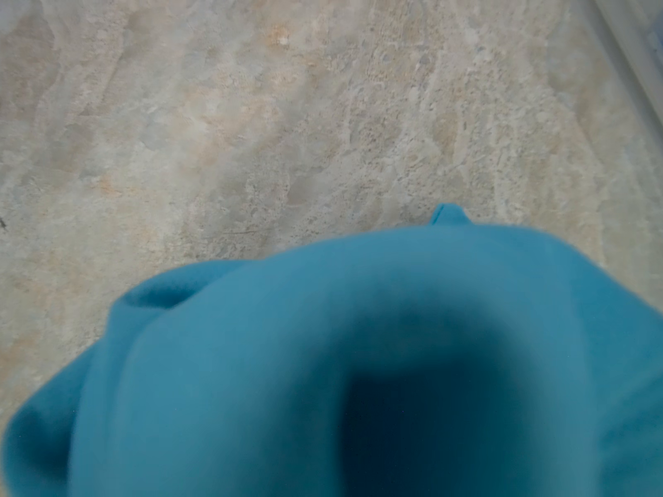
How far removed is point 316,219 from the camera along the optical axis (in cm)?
14.0

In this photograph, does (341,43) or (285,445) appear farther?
(341,43)

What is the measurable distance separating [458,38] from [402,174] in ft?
0.224

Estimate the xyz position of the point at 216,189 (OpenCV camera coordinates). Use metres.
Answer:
(-0.059, -0.028, 0.145)

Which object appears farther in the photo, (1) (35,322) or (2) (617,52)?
(1) (35,322)

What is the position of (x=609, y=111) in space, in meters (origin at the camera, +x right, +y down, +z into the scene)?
(0.132, -0.061, 0.129)

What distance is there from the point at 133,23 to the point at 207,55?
0.045 meters

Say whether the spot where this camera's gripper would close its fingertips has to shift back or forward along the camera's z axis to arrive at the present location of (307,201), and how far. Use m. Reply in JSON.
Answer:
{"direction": "forward", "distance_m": 0.046}

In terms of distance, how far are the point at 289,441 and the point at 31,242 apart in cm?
17.8

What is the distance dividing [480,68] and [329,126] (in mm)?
79

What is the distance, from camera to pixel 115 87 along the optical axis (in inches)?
5.93

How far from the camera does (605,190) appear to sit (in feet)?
0.420

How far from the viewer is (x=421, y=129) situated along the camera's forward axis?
13.6 centimetres

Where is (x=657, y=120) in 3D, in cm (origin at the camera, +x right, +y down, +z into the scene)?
(15.3, -5.6, 12.7)

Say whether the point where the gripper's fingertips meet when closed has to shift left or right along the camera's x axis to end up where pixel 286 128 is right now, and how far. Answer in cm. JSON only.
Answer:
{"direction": "left", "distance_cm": 2.4}

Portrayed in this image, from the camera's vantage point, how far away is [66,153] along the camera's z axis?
15.2cm

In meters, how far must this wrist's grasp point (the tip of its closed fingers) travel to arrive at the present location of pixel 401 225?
0.081

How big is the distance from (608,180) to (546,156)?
0.030m

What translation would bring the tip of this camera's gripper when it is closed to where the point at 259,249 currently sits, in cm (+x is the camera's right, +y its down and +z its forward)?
(-3.8, -5.0, 4.8)

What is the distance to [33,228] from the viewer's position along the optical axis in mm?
153

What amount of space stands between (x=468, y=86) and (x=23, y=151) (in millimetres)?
236

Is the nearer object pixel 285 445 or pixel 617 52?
pixel 285 445

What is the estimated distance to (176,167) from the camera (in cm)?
14.7

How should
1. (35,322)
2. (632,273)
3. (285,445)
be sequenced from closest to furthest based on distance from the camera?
(285,445), (632,273), (35,322)

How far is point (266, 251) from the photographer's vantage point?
14.2 centimetres

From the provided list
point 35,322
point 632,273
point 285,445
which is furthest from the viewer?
point 35,322

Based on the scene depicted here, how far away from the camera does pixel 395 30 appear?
0.138m
